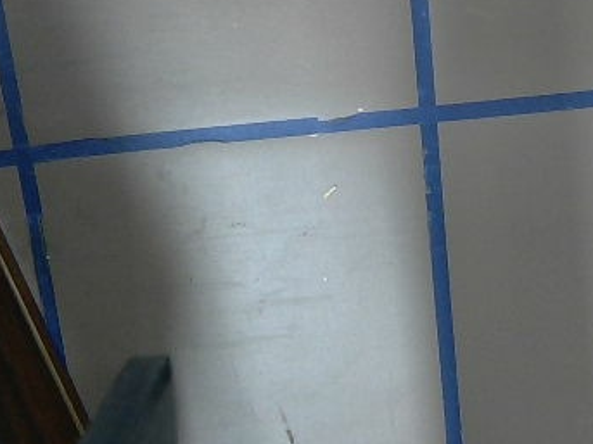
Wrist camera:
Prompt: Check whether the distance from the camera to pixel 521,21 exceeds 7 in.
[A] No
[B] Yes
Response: [B] Yes

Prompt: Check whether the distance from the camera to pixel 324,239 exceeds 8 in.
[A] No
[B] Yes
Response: [B] Yes

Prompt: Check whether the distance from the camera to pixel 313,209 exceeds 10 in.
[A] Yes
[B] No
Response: [A] Yes

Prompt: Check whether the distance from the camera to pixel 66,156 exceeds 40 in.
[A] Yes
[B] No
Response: [B] No

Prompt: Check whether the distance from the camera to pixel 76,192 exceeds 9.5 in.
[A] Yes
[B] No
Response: [A] Yes

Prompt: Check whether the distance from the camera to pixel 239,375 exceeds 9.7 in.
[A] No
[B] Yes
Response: [B] Yes

